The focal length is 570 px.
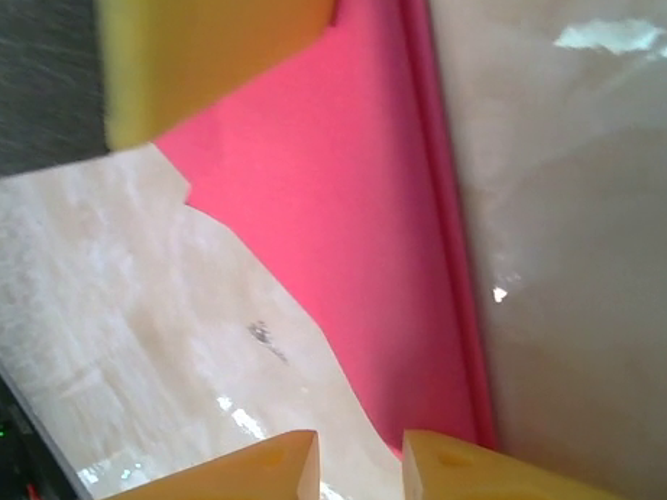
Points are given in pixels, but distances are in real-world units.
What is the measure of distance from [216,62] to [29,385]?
0.40 meters

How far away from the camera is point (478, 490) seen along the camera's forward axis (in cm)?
6.9

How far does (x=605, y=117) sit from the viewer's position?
64 millimetres

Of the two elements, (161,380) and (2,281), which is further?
(2,281)

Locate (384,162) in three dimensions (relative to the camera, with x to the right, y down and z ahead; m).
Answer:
(0.008, -0.014, 0.088)

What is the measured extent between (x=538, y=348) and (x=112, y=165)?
0.474 ft

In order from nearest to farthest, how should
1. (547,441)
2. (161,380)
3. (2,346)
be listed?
(547,441) → (161,380) → (2,346)

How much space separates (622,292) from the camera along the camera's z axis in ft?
0.22

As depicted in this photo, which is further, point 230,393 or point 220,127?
point 230,393

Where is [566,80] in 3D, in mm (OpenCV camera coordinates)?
(28, -20, 66)

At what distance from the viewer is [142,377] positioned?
0.21 meters

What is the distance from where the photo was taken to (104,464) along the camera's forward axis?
0.964 feet

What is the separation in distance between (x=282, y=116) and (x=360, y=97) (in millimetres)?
21

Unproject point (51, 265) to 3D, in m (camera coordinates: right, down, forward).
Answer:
(-0.129, 0.007, 0.265)

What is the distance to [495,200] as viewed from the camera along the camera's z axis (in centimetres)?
7.8

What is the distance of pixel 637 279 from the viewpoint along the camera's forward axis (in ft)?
0.22

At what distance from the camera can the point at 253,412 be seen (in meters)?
0.15

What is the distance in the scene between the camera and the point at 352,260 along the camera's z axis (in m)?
0.10

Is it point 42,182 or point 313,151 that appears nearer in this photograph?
point 313,151

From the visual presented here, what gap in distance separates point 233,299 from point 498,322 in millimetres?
77

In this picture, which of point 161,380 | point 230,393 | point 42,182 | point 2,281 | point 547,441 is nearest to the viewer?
point 547,441
